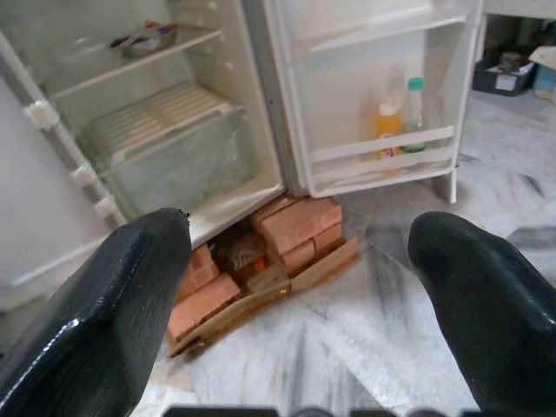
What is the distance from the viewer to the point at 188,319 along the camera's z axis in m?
0.901

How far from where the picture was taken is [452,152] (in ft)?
2.678

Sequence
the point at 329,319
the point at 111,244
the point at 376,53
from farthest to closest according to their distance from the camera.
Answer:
the point at 329,319
the point at 376,53
the point at 111,244

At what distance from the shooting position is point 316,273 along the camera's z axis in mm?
968

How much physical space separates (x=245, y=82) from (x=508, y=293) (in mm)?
816

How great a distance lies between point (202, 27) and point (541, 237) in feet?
3.403

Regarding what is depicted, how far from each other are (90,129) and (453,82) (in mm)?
847

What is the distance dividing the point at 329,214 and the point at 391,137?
0.833 feet

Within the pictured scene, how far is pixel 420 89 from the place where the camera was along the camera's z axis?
760 millimetres

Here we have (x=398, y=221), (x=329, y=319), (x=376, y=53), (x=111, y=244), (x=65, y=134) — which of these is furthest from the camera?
(x=398, y=221)

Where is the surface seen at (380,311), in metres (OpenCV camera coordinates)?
(0.253, 0.261, 0.890)

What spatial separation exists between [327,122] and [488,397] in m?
0.748

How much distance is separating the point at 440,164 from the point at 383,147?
15.1 centimetres

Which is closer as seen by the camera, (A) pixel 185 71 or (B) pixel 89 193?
(B) pixel 89 193

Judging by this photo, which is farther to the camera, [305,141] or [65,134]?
[305,141]

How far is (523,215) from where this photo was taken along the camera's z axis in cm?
104.4

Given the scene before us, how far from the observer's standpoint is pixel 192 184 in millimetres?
905

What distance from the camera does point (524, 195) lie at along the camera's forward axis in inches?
43.50

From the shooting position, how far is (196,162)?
0.884 m

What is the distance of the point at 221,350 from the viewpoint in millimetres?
888

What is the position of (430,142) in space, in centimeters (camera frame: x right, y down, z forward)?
(34.5, -14.8, 81.4)

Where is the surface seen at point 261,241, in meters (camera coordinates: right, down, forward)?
(-0.053, 0.101, 1.040)
